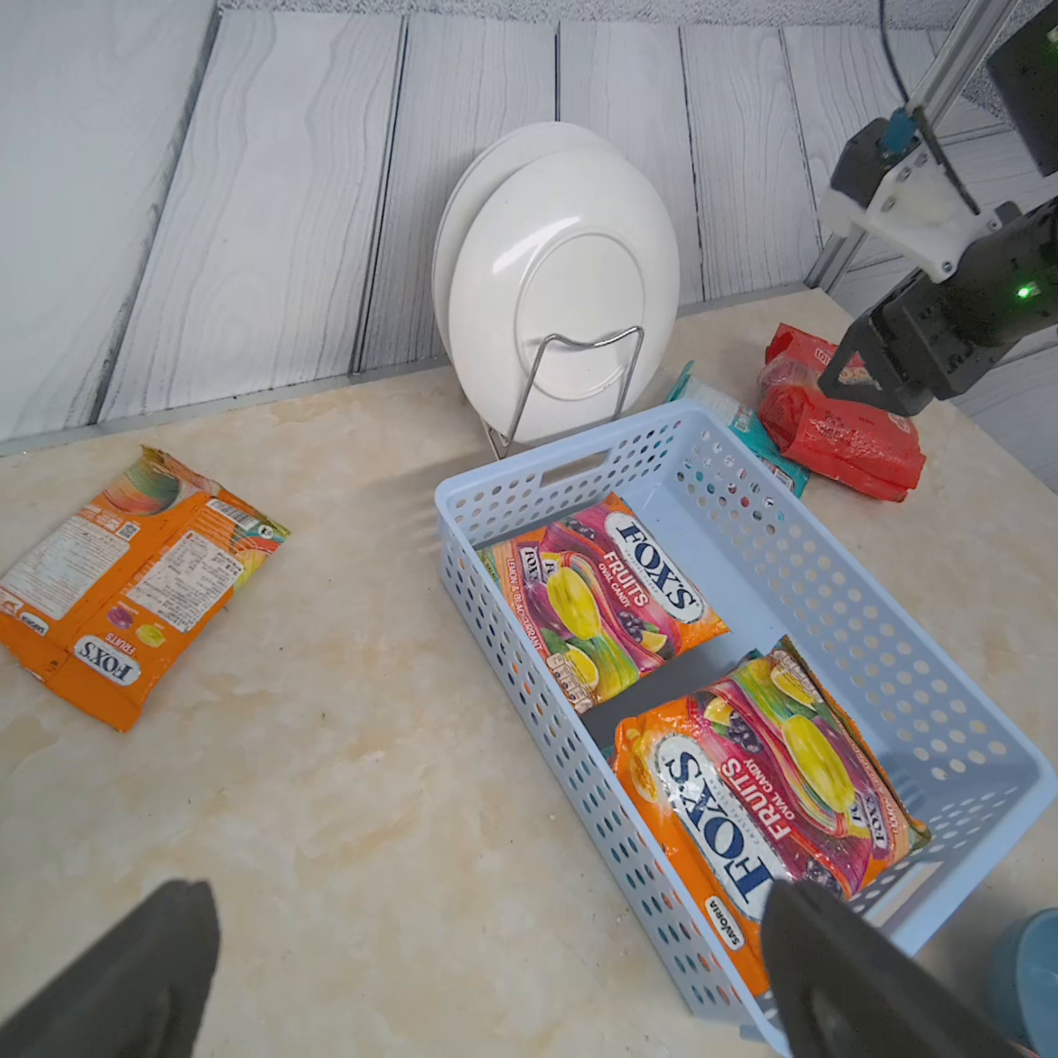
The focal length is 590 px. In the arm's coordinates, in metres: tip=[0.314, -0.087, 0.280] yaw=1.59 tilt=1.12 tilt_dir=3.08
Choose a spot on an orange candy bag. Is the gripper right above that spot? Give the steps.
Orange candy bag: at (108, 600)
Where the gripper would land: (396, 988)
Offset right in the image ≈ -0.198 m
Offset up in the image ≈ 0.190 m
Image right, in the arm's axes = (cos(yaw), sin(yaw)) = (cos(1.59), sin(1.59)) = (-0.019, 1.000)
Image up, in the arm's axes = (-sin(yaw), cos(yaw)) = (-1.000, -0.019)
Move = offset right · image right + offset up · image up = -0.198 · (-0.019, 1.000) + 0.190 · (-1.000, -0.019) = (-0.186, -0.202) m
Goal = tip + move = (0.314, -0.087) + (-0.186, -0.202) = (0.128, -0.289) m
Distance to move = √((-0.186)² + (-0.202)²) = 0.275 m
Lined up (within 0.02 m)? 0.275 ≥ 0.02, so no
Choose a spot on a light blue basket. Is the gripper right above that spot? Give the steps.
Light blue basket: at (778, 575)
Where the gripper would land: (396, 988)
Offset right in the image ≈ 0.278 m
Offset up in the image ≈ 0.248 m
Image right, in the arm's axes = (cos(yaw), sin(yaw)) = (cos(1.59), sin(1.59)) = (-0.019, 1.000)
Image up, in the arm's axes = (-sin(yaw), cos(yaw)) = (-1.000, -0.019)
Move = offset right · image right + offset up · image up = 0.278 · (-0.019, 1.000) + 0.248 · (-1.000, -0.019) = (-0.253, 0.273) m
Goal = tip + move = (0.314, -0.087) + (-0.253, 0.273) = (0.061, 0.186) m
Distance to move = √((-0.253)² + 0.273²) = 0.372 m
Lined up (within 0.02 m)? 0.372 ≥ 0.02, so no
